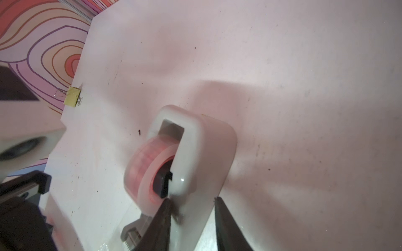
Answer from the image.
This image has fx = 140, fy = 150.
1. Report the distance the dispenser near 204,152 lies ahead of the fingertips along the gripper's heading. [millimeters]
10
